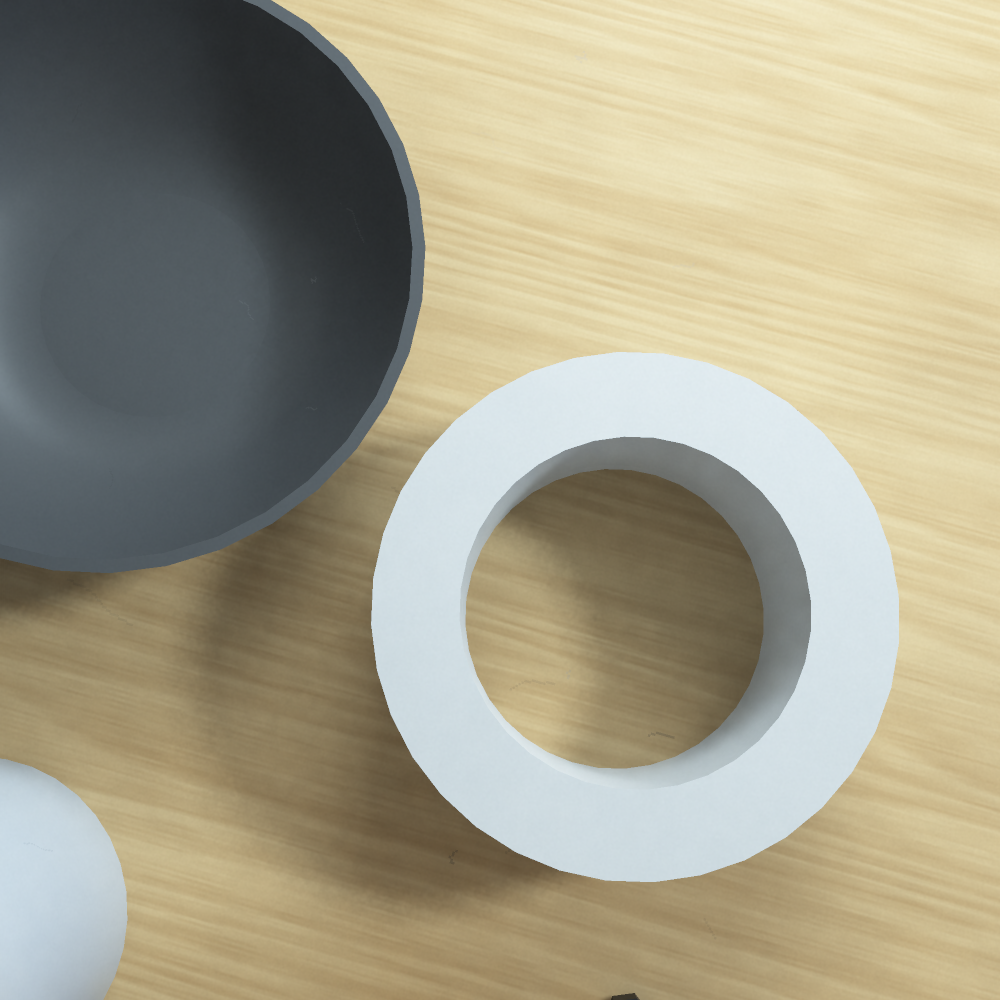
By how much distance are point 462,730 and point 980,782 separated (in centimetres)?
13.8

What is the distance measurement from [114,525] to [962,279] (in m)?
0.225

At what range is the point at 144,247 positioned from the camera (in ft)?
1.055

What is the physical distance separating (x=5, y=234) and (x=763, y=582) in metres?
0.214

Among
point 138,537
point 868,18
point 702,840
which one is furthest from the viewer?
point 868,18

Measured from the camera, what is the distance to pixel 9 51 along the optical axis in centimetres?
30.1

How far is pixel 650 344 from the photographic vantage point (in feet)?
1.058

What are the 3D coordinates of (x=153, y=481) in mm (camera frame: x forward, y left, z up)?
(307, 86, 5)

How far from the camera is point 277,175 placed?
31.8 centimetres

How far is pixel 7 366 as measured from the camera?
1.036 feet

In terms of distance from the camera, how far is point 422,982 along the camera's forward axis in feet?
0.993

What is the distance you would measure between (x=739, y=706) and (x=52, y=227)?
215 millimetres

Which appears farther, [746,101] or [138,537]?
[746,101]

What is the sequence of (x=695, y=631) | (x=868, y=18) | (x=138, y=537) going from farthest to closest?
(x=868, y=18) > (x=695, y=631) > (x=138, y=537)

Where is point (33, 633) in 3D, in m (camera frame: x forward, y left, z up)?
(0.313, 0.118, -0.034)

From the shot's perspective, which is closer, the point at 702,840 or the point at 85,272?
the point at 702,840

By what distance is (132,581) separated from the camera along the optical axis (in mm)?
315

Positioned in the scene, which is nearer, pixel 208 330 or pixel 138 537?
pixel 138 537

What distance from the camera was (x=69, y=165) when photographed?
32.1 cm

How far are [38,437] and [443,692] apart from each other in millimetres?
127

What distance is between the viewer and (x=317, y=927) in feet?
0.998

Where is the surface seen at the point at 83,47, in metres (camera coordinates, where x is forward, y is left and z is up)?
(0.306, 0.103, 0.112)

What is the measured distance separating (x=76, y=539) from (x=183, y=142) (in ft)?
0.359
